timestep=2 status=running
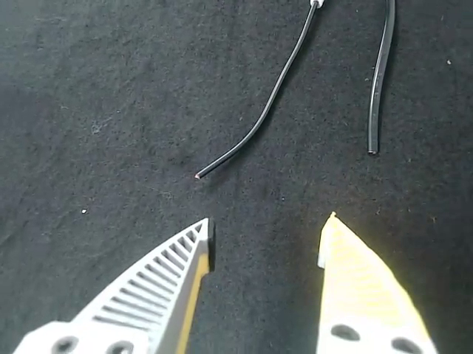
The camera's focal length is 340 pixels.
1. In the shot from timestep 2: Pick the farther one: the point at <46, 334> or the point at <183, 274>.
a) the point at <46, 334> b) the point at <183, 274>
b
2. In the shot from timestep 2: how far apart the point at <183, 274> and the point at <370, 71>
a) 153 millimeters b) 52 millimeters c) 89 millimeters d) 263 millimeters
a
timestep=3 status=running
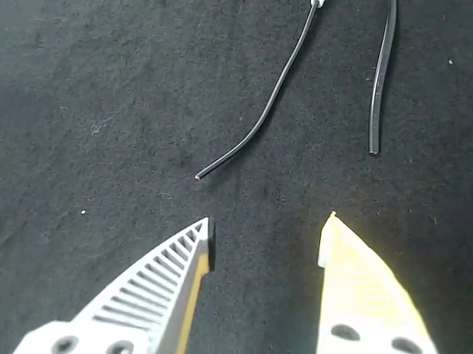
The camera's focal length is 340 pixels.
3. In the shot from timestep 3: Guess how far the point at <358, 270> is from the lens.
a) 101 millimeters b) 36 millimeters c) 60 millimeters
a
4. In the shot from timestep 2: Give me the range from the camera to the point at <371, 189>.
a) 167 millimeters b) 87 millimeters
a
